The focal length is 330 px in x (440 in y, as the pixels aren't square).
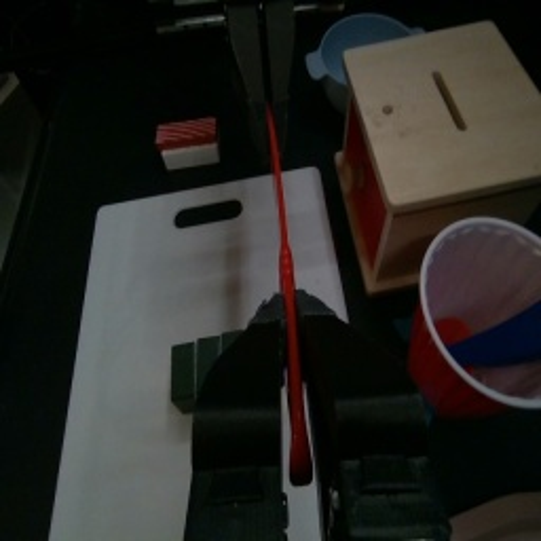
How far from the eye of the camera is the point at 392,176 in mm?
252

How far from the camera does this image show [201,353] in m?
0.294

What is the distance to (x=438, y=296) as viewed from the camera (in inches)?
10.45

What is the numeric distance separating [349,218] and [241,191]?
134 millimetres

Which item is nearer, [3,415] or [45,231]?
[3,415]

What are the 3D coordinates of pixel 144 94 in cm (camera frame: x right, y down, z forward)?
(-19.5, -20.2, 49.9)

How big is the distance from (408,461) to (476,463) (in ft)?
0.840

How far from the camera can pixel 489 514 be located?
0.249 metres

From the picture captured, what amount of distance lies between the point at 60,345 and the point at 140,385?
0.326 feet

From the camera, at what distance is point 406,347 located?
1.017 feet

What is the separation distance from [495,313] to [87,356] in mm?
372

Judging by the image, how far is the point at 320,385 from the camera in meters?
0.086

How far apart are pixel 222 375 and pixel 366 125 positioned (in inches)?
9.47

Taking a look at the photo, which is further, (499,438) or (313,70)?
(313,70)

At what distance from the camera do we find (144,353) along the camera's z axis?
32.8cm

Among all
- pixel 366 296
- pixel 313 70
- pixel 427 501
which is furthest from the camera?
pixel 313 70

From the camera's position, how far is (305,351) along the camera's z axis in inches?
4.08

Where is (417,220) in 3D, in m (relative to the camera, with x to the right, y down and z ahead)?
(0.114, -0.030, 0.260)

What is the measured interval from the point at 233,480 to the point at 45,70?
662 mm

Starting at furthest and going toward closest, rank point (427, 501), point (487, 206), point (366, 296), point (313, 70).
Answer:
1. point (313, 70)
2. point (366, 296)
3. point (487, 206)
4. point (427, 501)

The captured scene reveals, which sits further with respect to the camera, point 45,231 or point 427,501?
point 45,231

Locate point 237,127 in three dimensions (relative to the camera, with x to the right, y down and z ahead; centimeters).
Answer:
(-4.8, -14.7, 45.3)

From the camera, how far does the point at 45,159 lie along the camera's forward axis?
0.457 m
